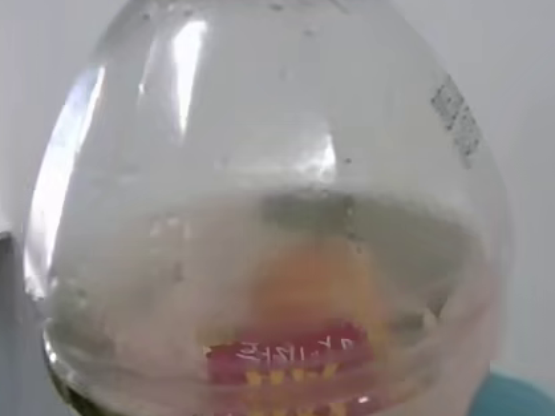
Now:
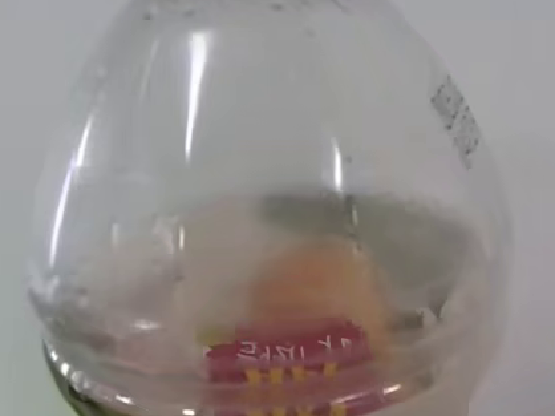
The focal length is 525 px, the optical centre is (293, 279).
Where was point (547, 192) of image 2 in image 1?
out of view
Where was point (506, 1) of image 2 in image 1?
out of view
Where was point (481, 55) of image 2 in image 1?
out of view
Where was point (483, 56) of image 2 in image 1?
out of view
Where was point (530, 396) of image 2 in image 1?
out of view
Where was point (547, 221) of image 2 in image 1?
out of view
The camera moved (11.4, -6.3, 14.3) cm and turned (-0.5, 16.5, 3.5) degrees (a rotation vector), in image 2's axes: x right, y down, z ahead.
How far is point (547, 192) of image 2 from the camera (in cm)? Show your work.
Match in image 1: out of view, so can't triangulate
Depth ≈ 29.4 cm
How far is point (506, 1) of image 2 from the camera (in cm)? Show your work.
Match in image 1: out of view, so can't triangulate
Depth ≈ 28.3 cm
